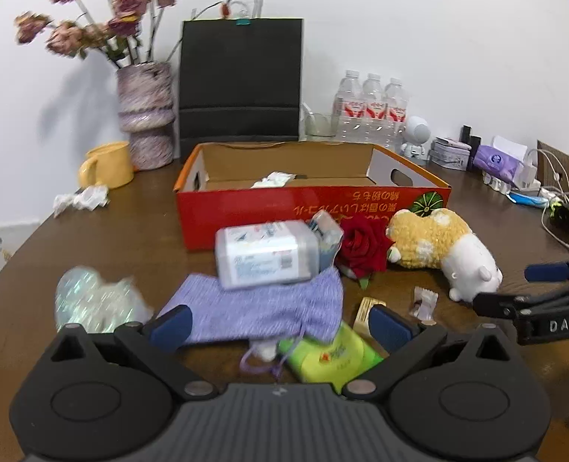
[request] does the camera sit more than 40 cm from pixel [306, 64]
[reply] yes
[request] Compute the depth of pixel [150, 233] in camera coordinates. Roughly is fine.
[reply] 33 cm
[request] Is pixel [499, 247] nearer to the point the photo was taken from than pixel [399, 117]?
[reply] yes
